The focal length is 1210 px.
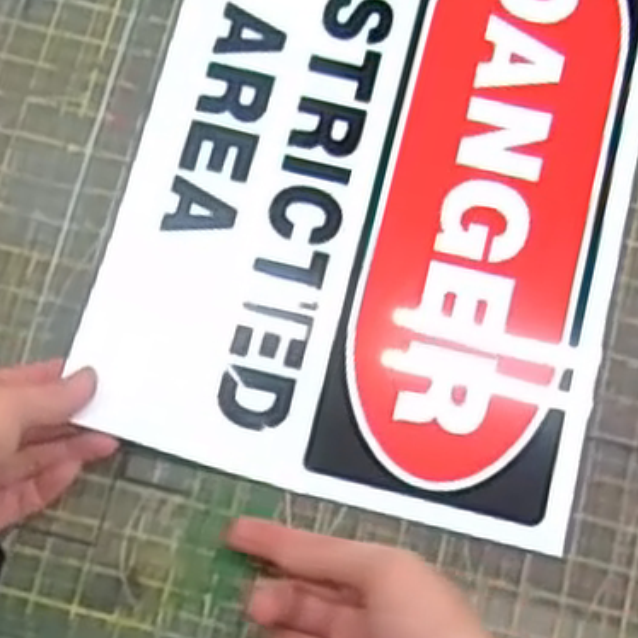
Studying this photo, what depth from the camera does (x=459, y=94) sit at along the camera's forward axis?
0.631 m

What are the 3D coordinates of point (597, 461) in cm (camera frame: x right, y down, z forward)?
(13.5, 6.9, 58.4)

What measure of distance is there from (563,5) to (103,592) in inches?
15.11

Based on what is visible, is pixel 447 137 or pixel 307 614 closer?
pixel 307 614

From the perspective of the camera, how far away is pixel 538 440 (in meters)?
0.588

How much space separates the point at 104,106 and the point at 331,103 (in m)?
0.119

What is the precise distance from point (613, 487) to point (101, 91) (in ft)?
1.080

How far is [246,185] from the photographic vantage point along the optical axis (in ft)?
2.036

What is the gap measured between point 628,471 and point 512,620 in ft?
0.297

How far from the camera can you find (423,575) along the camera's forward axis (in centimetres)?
48.0

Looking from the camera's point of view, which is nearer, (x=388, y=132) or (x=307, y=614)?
(x=307, y=614)

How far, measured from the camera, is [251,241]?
2.011 feet

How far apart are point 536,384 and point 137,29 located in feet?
0.920

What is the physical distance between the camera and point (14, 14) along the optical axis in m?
0.644

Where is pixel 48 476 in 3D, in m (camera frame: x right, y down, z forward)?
(-0.126, 0.074, 0.568)

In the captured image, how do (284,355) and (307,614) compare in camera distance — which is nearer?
(307,614)

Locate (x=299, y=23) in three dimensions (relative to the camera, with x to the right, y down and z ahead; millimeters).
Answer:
(-10, -158, 642)

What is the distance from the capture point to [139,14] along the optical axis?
0.643 m

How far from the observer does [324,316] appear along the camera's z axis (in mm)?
600

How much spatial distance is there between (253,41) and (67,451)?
9.29 inches

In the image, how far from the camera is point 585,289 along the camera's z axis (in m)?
0.604
